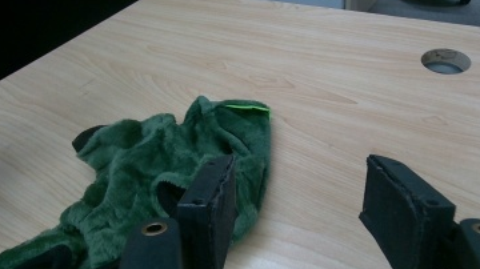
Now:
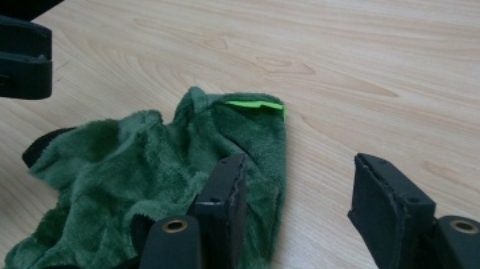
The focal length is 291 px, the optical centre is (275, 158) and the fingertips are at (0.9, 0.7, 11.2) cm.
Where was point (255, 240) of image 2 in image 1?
[247, 193]
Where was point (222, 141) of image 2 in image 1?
[222, 133]
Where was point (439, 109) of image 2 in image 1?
[386, 112]
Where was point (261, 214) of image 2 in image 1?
[251, 178]
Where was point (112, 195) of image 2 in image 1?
[140, 171]
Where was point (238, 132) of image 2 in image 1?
[235, 126]
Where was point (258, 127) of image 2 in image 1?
[250, 123]
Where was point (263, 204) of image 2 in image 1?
[253, 172]
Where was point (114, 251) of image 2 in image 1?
[144, 207]
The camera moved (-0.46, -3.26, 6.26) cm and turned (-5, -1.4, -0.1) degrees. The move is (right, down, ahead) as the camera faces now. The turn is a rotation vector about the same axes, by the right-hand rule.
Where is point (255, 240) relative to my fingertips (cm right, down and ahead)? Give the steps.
Match in image 1: (247, 193)
Lens distortion: small
Without the rotation = (247, 193) rotated by (5, 1.4, 0.1) degrees = (254, 167)
Shift in y = 167 - 240 = -73 px
Pixels from centre = 167 - 158 = 9 px
Depth = (focal length × move down - pixels from centre × move ahead) / shift = (291 × (-3.26) - 9 × 6.26) / (-73) = (-948.66 - 56.34) / (-73) = -1005 / (-73) = 13.8 cm
Right of the camera = (x - centre x) × depth / focal length = (255 - 275) × 13.8 / 291 = -0.9 cm
Down from the camera = (y - centre y) × depth / focal length = (240 - 158) × 13.8 / 291 = 3.9 cm
Offset = (right, down, depth) - fingertips = (-0.9, 3.9, 13.8) - (0.9, 0.7, 11.2) = (-1.8, 3.2, 2.6) cm
Would the fingertips close on that exact spot? no
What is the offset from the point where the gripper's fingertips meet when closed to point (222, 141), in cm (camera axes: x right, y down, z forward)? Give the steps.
Match in image 1: (222, 133)
Lens distortion: small
Without the rotation = (222, 133) rotated by (5, 1.4, 0.1) degrees = (229, 107)
Shift in y = 107 - 141 = -34 px
Pixels from centre = 107 - 158 = -51 px
Depth = (focal length × move down - pixels from centre × move ahead) / shift = (291 × (-3.26) - (-51) × 6.26) / (-34) = (-948.66 - (-319.26)) / (-34) = -629.4 / (-34) = 18.5 cm
Right of the camera = (x - centre x) × depth / focal length = (222 - 275) × 18.5 / 291 = -3.4 cm
Down from the camera = (y - centre y) × depth / focal length = (141 - 158) × 18.5 / 291 = -1.1 cm
Offset = (right, down, depth) - fingertips = (-3.4, -1.1, 18.5) - (0.9, 0.7, 11.2) = (-4.3, -1.8, 7.3) cm
Would the fingertips close on that exact spot? no
